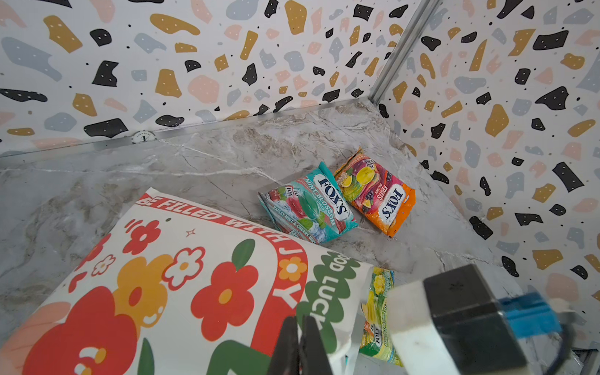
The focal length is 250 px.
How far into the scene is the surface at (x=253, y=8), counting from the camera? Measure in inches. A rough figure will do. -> 16 inches.
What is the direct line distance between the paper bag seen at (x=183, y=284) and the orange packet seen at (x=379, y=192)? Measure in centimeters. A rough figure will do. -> 40 centimeters.
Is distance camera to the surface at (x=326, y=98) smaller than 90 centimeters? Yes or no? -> Yes.
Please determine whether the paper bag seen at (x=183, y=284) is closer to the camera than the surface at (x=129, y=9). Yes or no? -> Yes.
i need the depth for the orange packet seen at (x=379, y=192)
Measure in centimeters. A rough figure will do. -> 49 centimeters.
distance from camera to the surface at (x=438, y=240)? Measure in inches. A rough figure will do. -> 20 inches.
